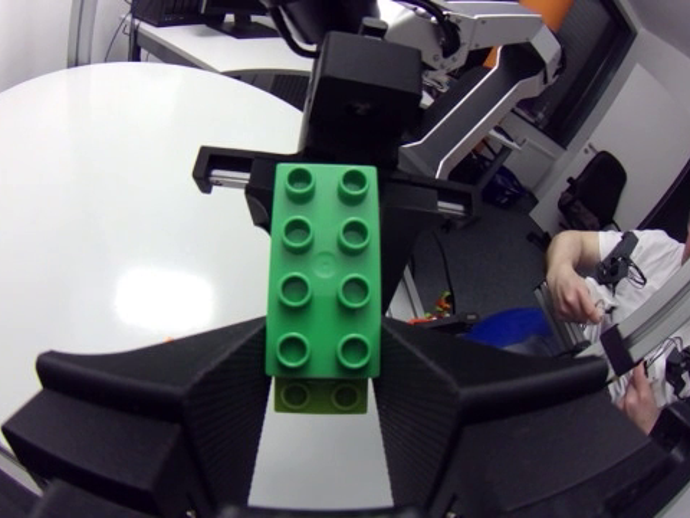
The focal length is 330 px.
Prompt: How wide does the green brick seen at x=324, y=287 measure?
1. 0.3 centimetres
2. 3.1 centimetres
3. 0.7 centimetres
4. 1.5 centimetres
Response: 2

Prompt: The green brick seen at x=324, y=287 is how far from the camera?
1. 18.4 centimetres
2. 13.0 centimetres
3. 9.1 centimetres
4. 26.2 centimetres
Response: 3

